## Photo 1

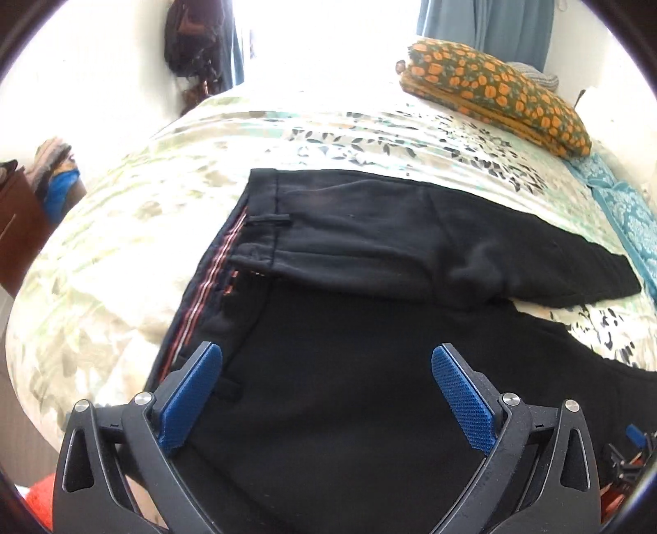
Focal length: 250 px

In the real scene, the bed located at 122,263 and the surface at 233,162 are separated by 0.23 m, point to point.
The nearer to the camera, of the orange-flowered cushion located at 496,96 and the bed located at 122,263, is the bed.
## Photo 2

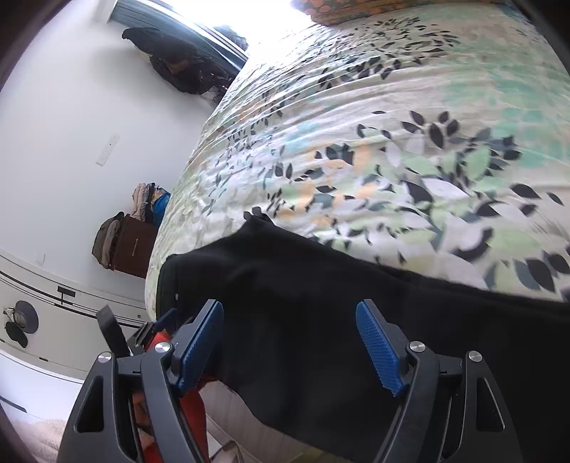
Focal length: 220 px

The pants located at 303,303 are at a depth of 0.24 m.
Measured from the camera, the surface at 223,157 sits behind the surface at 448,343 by 0.44 m.
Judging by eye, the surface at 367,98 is 0.30 m from the camera.
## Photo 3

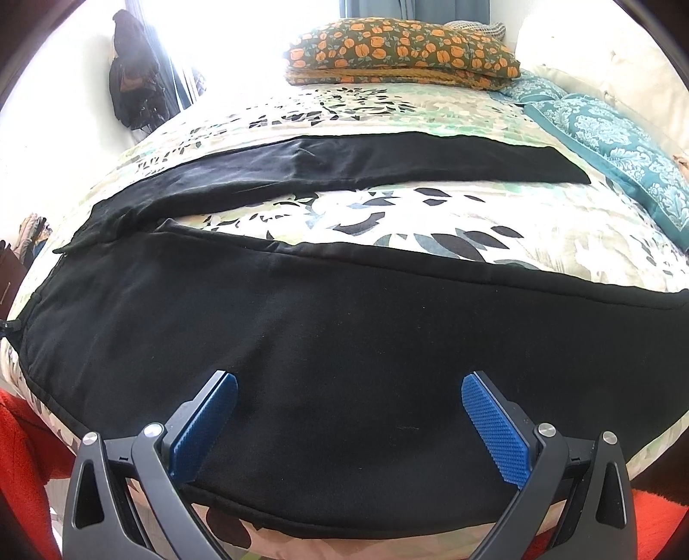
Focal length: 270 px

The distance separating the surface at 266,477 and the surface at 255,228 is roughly 0.19 m.
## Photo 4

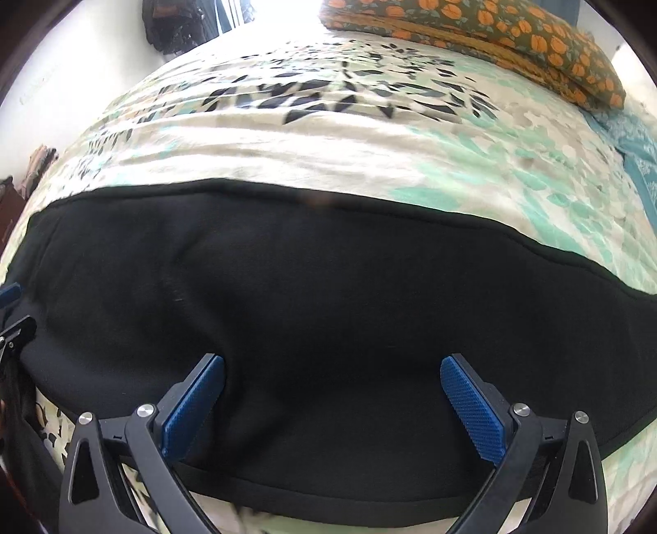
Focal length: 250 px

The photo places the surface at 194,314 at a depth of 0.11 m.
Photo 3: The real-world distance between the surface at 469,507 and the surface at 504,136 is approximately 0.58 m.
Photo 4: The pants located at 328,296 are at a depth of 0.11 m.
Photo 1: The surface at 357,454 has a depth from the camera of 0.12 m.
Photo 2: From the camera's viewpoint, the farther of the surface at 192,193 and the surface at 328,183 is the surface at 192,193.
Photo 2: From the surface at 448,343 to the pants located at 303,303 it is 0.16 m.
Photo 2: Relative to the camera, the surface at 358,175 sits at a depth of 0.27 m.
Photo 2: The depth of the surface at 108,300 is 1.39 m.
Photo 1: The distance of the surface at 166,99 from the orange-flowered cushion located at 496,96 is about 2.40 m.
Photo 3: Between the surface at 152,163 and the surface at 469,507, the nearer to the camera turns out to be the surface at 469,507.
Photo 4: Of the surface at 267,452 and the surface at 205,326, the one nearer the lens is the surface at 267,452.
